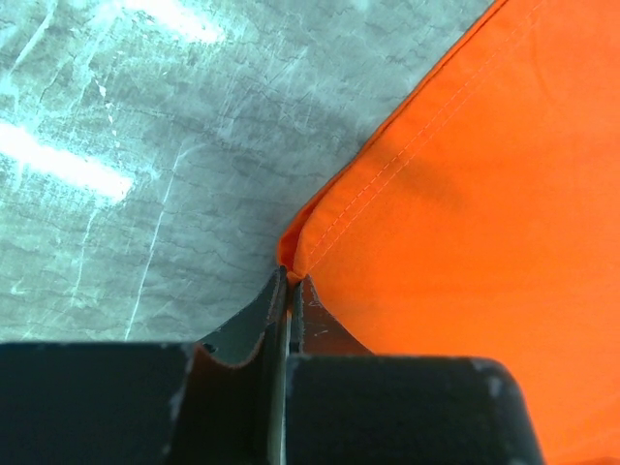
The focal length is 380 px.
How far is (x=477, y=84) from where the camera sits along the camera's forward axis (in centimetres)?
15.9

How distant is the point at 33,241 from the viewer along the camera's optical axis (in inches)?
5.30

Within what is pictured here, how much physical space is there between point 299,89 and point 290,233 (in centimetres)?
5.8

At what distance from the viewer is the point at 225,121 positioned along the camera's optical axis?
0.138 metres

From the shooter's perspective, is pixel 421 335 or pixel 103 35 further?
pixel 421 335

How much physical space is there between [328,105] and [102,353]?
0.131 meters

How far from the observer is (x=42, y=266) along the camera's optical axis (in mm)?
138

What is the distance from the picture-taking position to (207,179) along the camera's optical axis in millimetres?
144

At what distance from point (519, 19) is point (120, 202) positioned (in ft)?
0.574

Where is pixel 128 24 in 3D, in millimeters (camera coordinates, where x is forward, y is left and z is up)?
(119, 57, 67)

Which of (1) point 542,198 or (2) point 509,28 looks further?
(1) point 542,198

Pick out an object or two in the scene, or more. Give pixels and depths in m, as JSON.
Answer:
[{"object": "orange cloth", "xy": [484, 194], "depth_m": 0.178}]

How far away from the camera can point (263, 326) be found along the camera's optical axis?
90mm

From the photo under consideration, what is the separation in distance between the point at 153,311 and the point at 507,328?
7.43 inches

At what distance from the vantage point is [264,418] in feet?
0.211

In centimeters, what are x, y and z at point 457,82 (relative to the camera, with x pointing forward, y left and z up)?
(15.7, -6.2, 6.4)

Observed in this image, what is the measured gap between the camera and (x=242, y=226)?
0.508 ft

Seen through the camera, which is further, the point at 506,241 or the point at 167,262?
the point at 506,241
